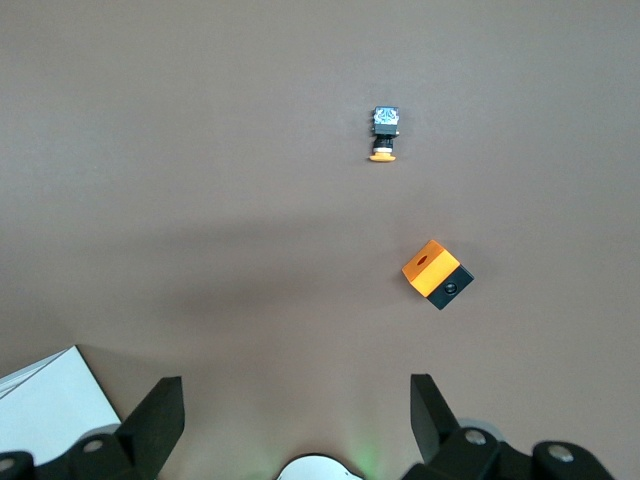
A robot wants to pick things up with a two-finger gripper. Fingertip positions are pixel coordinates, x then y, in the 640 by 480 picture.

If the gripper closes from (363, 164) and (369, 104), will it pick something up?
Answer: No

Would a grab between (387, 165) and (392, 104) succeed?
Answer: Yes

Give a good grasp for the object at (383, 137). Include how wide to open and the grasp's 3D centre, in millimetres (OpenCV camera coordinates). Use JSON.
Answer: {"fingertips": [[365, 133], [404, 136]], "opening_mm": 59, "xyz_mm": [95, -161, 587]}

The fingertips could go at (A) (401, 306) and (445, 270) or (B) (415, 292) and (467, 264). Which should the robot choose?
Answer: B

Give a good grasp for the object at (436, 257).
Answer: [[418, 296], [457, 254]]

